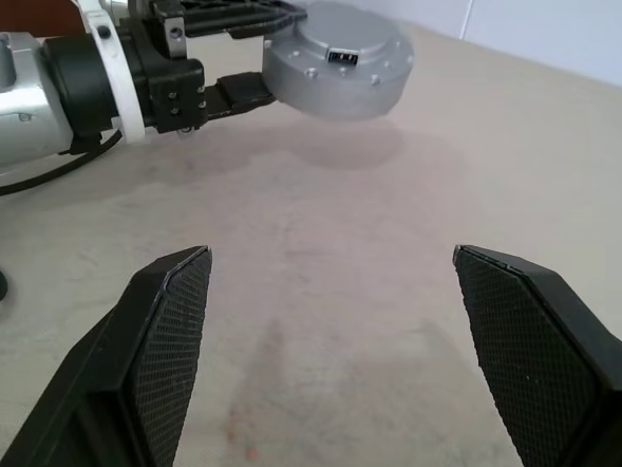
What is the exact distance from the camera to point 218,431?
149mm

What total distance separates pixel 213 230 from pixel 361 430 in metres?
0.133

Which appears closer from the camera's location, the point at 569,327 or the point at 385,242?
the point at 569,327

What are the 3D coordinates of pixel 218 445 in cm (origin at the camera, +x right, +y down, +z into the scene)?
(-3.3, 7.4, 14.5)

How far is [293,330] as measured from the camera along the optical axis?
0.187m

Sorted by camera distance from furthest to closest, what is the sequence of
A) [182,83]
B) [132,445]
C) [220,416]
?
[182,83]
[220,416]
[132,445]

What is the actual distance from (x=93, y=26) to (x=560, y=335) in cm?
21.4

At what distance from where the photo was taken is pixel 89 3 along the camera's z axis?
0.622 feet

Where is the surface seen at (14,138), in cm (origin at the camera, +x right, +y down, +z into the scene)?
(-13.3, -4.2, 17.9)

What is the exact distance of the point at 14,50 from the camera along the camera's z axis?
18.0 cm

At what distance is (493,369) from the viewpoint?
3.33 inches

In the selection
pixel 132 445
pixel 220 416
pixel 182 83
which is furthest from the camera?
pixel 182 83

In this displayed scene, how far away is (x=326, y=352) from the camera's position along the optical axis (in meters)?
0.180

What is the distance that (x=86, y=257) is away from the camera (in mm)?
211

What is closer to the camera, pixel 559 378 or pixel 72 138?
pixel 559 378

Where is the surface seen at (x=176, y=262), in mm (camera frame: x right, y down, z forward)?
(-28, 6, 86)

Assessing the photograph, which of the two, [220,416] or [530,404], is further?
[220,416]

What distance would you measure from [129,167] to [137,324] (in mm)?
247

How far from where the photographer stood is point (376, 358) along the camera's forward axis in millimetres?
179

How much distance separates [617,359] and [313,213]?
0.663 ft

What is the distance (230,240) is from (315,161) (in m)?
0.113

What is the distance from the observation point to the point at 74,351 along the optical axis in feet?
0.203

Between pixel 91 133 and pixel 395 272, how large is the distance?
173mm
